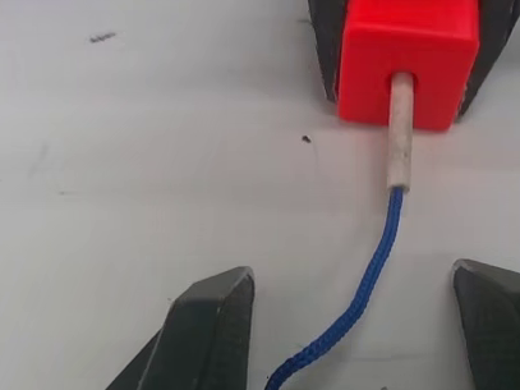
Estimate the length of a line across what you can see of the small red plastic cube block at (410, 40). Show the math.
Physical size: about 2.8 cm
Edge pixels: (344, 34), (476, 47)
Size in the image = sqrt((476 - 344)^2 + (47 - 34)^2) = 133 px
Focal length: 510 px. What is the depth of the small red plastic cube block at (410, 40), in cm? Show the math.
Distance from the camera = focal length * physical size / size in the image = 510 * 2.8 / 133 = 10.7 cm
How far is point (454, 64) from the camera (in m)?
0.110
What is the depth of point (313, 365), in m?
0.094
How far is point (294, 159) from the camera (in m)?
0.123
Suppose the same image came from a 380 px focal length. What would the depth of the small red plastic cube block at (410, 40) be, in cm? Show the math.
Distance from the camera = focal length * physical size / size in the image = 380 * 2.8 / 133 = 8.0 cm
